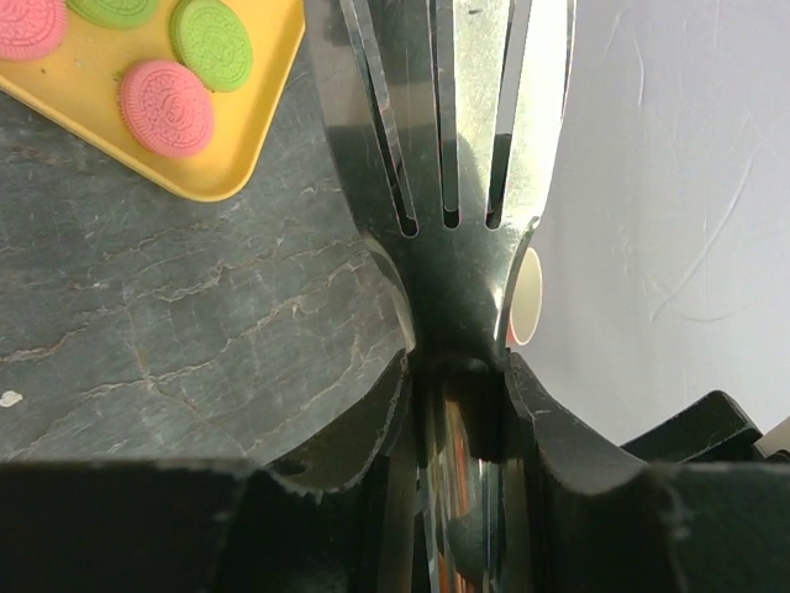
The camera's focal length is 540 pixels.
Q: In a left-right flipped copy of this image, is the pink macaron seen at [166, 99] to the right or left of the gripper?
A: Right
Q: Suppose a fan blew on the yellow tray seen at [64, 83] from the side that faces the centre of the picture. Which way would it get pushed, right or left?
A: Left
